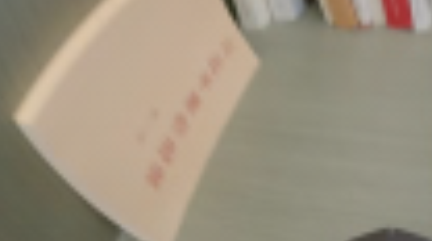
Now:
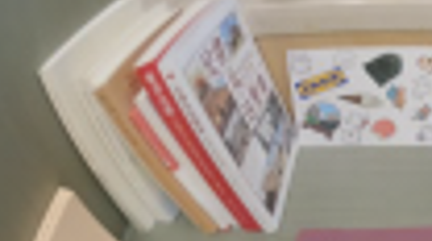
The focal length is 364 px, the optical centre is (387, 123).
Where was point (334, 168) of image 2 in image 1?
out of view
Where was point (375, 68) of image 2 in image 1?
out of view
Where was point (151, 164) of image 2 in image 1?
out of view
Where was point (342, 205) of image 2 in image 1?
out of view
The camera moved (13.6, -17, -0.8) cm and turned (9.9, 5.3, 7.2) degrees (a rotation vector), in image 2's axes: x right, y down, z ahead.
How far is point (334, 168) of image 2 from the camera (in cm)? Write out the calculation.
In image 1: out of view, so can't triangulate
Estimated depth ~ 51.0 cm
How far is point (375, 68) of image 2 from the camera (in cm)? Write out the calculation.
In image 1: out of view, so can't triangulate
Estimated depth ~ 48.6 cm
